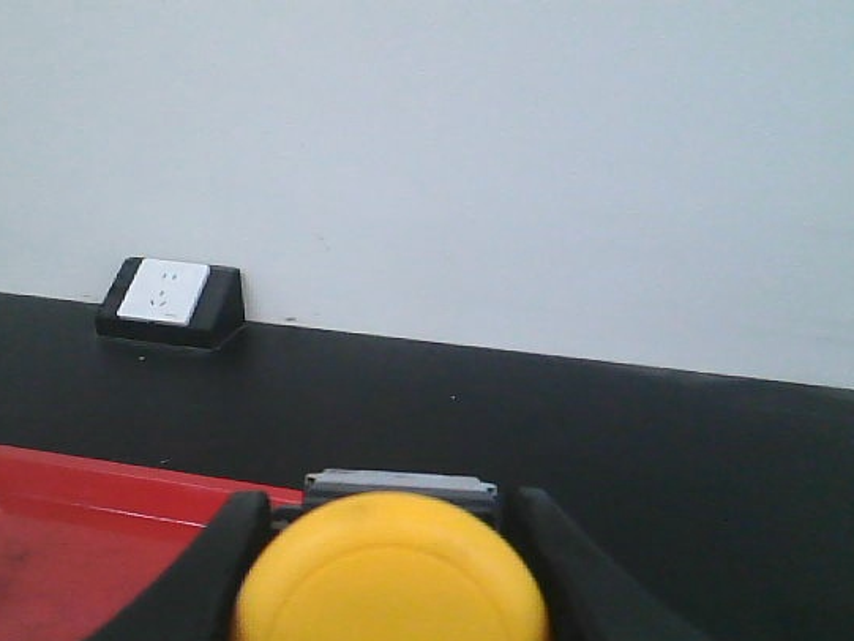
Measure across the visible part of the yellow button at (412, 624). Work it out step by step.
Physical span: about 3.7 cm
Opposite edges: (234, 624), (548, 624)
Apparent span = 548 - 234 = 314 px
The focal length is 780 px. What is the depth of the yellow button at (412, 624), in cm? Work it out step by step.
Depth = focal length * physical span / apparent span = 780 * 3.7 / 314 = 9.2 cm
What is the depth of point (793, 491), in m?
0.648
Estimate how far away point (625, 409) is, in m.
0.767
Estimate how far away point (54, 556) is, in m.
0.561
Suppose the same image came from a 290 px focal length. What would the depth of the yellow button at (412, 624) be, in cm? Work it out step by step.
Depth = focal length * physical span / apparent span = 290 * 3.7 / 314 = 3.4 cm
